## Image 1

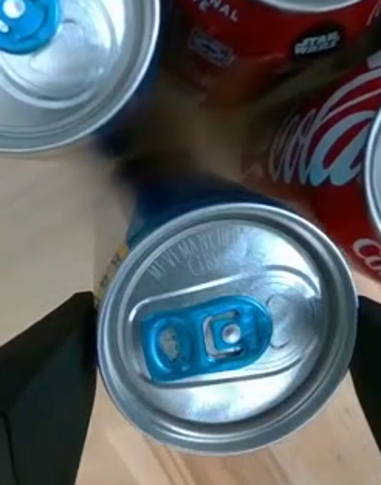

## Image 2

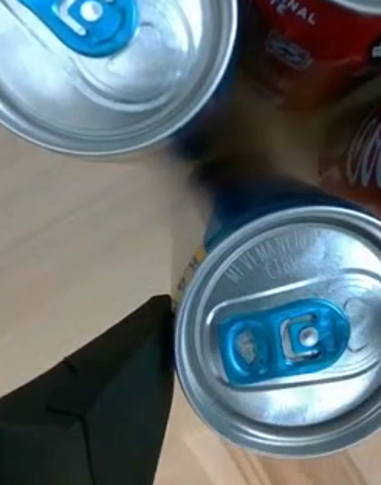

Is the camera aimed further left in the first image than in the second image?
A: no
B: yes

A

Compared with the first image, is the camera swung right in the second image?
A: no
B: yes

A

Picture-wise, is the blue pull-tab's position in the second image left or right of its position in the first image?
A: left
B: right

B

